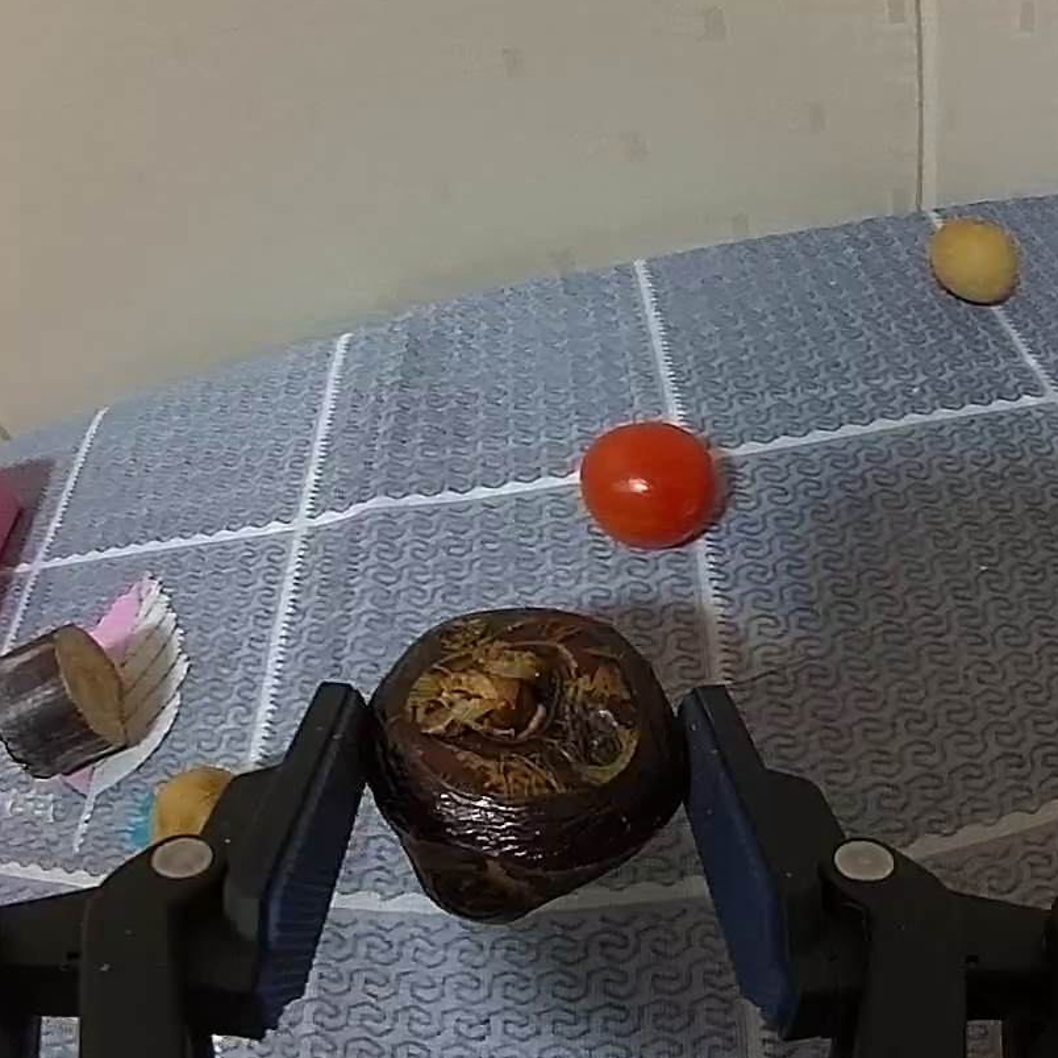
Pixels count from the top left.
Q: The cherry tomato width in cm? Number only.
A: 3.1
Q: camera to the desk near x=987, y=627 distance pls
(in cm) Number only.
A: 14.5
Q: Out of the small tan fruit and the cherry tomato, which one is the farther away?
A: cherry tomato
